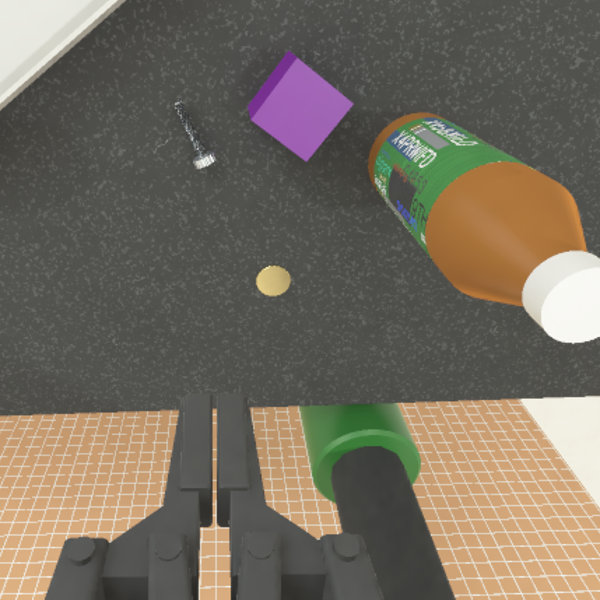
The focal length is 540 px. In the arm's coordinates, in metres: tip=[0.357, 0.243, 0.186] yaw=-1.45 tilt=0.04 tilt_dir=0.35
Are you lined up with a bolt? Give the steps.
Bolt: at (193, 136)
Going straight down, the gripper lands at: (217, 156)
Offset right in the image ~ -0.014 m
Offset up in the image ~ 0.015 m
Image right, in the arm's axes = (cos(yaw), sin(yaw)) = (cos(-1.45), sin(-1.45)) = (0.121, -0.993)
Image up, in the arm's axes = (-sin(yaw), cos(yaw)) = (0.993, 0.121)
Move = offset right * image right + offset up * image up = -0.014 * (0.121, -0.993) + 0.015 * (0.993, 0.121) = (0.013, 0.016) m
Goal = tip + move = (0.357, 0.243) + (0.013, 0.016) = (0.370, 0.259) m
Distance to move = sqrt(0.013**2 + 0.016**2) = 0.021 m
Lined up (within 0.02 m)? 0.021 >= 0.02, so no
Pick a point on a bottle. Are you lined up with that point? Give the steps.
Bottle: at (497, 227)
Going straight down, the gripper lands at: (217, 156)
Offset right in the image ~ 0.110 m
Offset up in the image ~ 0.012 m (as if seen from straight overhead; perspective puts the point's pixel below the landing spot)
Image right, in the arm's axes = (cos(yaw), sin(yaw)) = (cos(-1.45), sin(-1.45)) = (0.121, -0.993)
Image up, in the arm's axes = (-sin(yaw), cos(yaw)) = (0.993, 0.121)
Move = offset right * image right + offset up * image up = 0.110 * (0.121, -0.993) + 0.012 * (0.993, 0.121) = (0.025, -0.108) m
Goal = tip + move = (0.357, 0.243) + (0.025, -0.108) = (0.382, 0.135) m
Distance to move = sqrt(0.025**2 + (-0.108)**2) = 0.111 m
Lined up (within 0.02 m)? 0.111 >= 0.02, so no
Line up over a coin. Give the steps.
Coin: at (273, 280)
Going straight down, the gripper lands at: (217, 156)
Offset right in the image ~ 0.040 m
Offset up in the image ~ -0.088 m
Image right, in the arm's axes = (cos(yaw), sin(yaw)) = (cos(-1.45), sin(-1.45)) = (0.121, -0.993)
Image up, in the arm's axes = (-sin(yaw), cos(yaw)) = (0.993, 0.121)
Move = offset right * image right + offset up * image up = 0.040 * (0.121, -0.993) + (-0.088) * (0.993, 0.121) = (-0.083, -0.050) m
Goal = tip + move = (0.357, 0.243) + (-0.083, -0.050) = (0.274, 0.193) m
Distance to move = sqrt((-0.083)**2 + (-0.050)**2) = 0.097 m
Already lined up (within 0.02 m)? 0.097 >= 0.02, so no
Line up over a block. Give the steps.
Block: at (298, 106)
Going straight down, the gripper lands at: (217, 156)
Offset right in the image ~ 0.044 m
Offset up in the image ~ 0.038 m
Image right, in the arm's axes = (cos(yaw), sin(yaw)) = (cos(-1.45), sin(-1.45)) = (0.121, -0.993)
Image up, in the arm's axes = (-sin(yaw), cos(yaw)) = (0.993, 0.121)
Move = offset right * image right + offset up * image up = 0.044 * (0.121, -0.993) + 0.038 * (0.993, 0.121) = (0.043, -0.039) m
Goal = tip + move = (0.357, 0.243) + (0.043, -0.039) = (0.400, 0.204) m
Distance to move = sqrt(0.043**2 + (-0.039)**2) = 0.058 m
Already lined up (within 0.02 m)? 0.058 >= 0.02, so no
